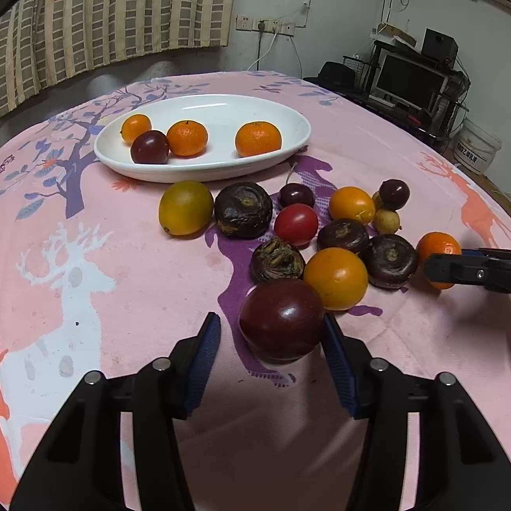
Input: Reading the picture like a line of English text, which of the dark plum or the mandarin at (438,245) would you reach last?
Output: the mandarin
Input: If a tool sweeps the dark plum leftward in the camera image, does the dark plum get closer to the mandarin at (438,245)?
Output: no
